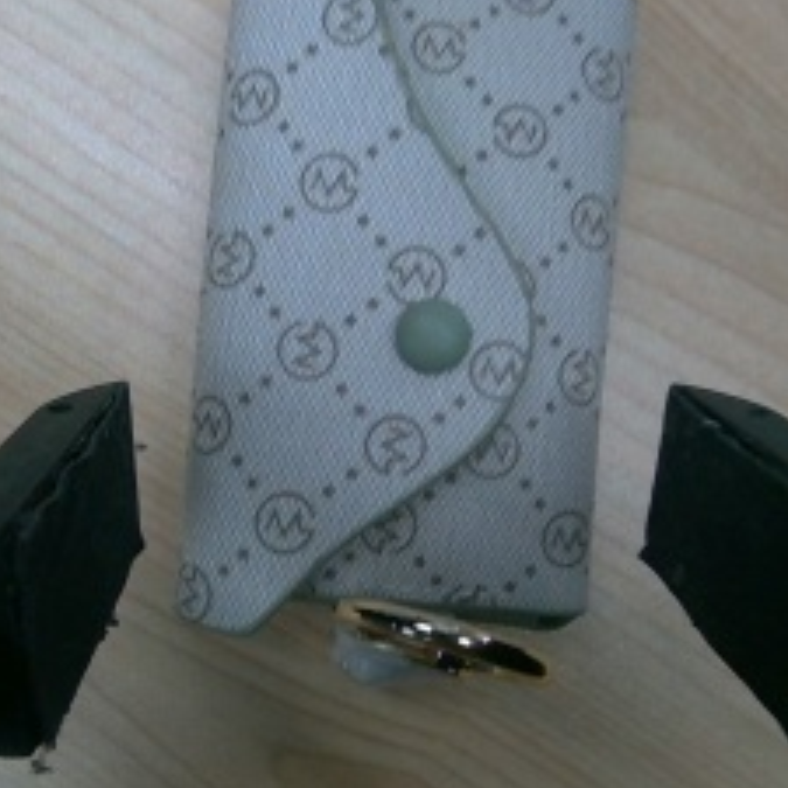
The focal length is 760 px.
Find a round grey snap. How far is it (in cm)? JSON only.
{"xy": [436, 334], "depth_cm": 10.6}
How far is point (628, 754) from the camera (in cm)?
13.3
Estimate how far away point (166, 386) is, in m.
0.130
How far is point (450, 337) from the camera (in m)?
0.106
